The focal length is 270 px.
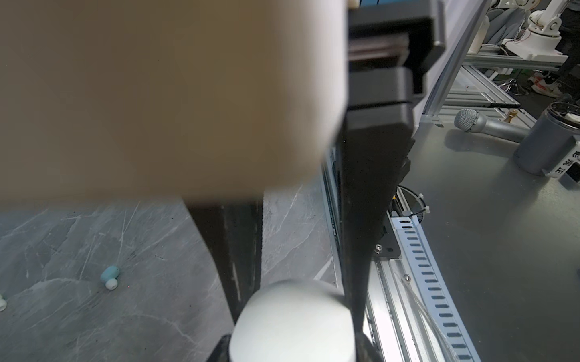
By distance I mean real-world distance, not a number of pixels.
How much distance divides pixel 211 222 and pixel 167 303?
28.6 cm

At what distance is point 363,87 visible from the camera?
7.7 centimetres

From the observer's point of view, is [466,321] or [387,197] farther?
[466,321]

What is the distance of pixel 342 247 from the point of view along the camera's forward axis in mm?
95

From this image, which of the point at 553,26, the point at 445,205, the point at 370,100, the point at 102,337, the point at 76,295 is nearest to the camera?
the point at 370,100

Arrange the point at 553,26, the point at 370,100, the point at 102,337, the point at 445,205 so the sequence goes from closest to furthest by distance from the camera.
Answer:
1. the point at 370,100
2. the point at 102,337
3. the point at 445,205
4. the point at 553,26

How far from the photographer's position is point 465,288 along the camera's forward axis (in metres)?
0.357

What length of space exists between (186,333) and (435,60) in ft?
1.091

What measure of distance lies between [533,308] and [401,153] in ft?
1.387

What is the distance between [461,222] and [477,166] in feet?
0.558

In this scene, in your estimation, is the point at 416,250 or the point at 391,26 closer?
the point at 391,26

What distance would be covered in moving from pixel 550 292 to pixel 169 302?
0.505m

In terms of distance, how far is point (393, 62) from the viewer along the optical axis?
0.272 ft

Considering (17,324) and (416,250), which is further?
(416,250)

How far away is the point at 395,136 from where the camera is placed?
0.251 feet

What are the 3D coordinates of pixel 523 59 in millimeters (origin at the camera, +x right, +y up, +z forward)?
(792, 383, 916)

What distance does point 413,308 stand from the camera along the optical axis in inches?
13.18

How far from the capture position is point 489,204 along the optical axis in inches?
18.52

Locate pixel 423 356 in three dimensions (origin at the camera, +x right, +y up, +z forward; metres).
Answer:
(0.151, -0.186, 0.295)

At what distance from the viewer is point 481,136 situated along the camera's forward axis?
2.045 ft

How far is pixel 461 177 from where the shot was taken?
51.6 cm

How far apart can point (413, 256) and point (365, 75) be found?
37.2 centimetres

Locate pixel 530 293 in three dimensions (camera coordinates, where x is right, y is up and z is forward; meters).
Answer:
(0.328, -0.144, 0.357)
